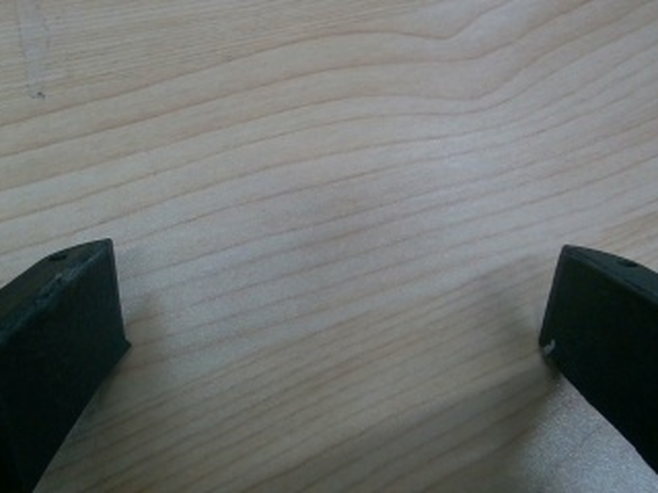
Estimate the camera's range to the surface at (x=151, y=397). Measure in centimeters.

Approximately 9.0 centimeters.

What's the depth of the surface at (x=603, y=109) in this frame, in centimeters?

Approximately 13.3 centimeters.

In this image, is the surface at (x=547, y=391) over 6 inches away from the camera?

No.

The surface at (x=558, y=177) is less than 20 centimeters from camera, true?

Yes.

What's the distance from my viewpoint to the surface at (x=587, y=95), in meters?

Approximately 0.135 meters.

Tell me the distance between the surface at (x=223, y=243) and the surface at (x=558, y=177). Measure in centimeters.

Approximately 8.8 centimeters.

